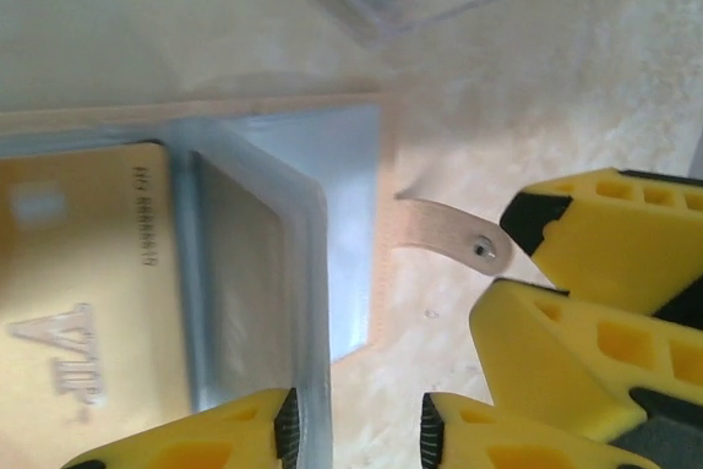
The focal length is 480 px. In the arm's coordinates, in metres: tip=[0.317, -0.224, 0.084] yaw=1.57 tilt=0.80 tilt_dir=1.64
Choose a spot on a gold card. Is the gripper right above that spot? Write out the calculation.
Gold card: pixel (72, 309)
Spot straight below the gripper: (189, 291)
Offset right in the picture ≈ -0.029 m
Offset up in the picture ≈ 0.005 m (measured in the arm's xy plane; from this camera angle, the point appears below the landing spot)
Picture right, in the arm's axes = (cos(yaw), sin(yaw)) = (cos(1.57), sin(1.57)) = (0.001, 1.000)
Picture up, in the arm's axes = (-sin(yaw), cos(yaw)) = (-1.000, 0.001)
Move = offset right · picture right + offset up · picture up = -0.029 · (0.001, 1.000) + 0.005 · (-1.000, 0.001) = (-0.005, -0.029) m
Goal = tip + move = (0.317, -0.224) + (-0.005, -0.029) = (0.312, -0.253) m
Distance to move = √((-0.005)² + (-0.029)²) = 0.029 m
Lined up (within 0.02 m)? 0.029 ≥ 0.02, so no
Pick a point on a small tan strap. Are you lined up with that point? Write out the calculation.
Small tan strap: pixel (445, 228)
Spot straight below the gripper: (189, 291)
Offset right in the picture ≈ 0.105 m
Offset up in the picture ≈ -0.007 m (measured in the arm's xy plane; from this camera angle, the point appears above the landing spot)
Picture right, in the arm's axes = (cos(yaw), sin(yaw)) = (cos(1.57), sin(1.57)) = (0.001, 1.000)
Picture up, in the arm's axes = (-sin(yaw), cos(yaw)) = (-1.000, 0.001)
Move = offset right · picture right + offset up · picture up = 0.105 · (0.001, 1.000) + (-0.007) · (-1.000, 0.001) = (0.007, 0.105) m
Goal = tip + move = (0.317, -0.224) + (0.007, 0.105) = (0.324, -0.119) m
Distance to move = √(0.007² + 0.105²) = 0.105 m
Lined up (within 0.02 m)? 0.105 ≥ 0.02, so no
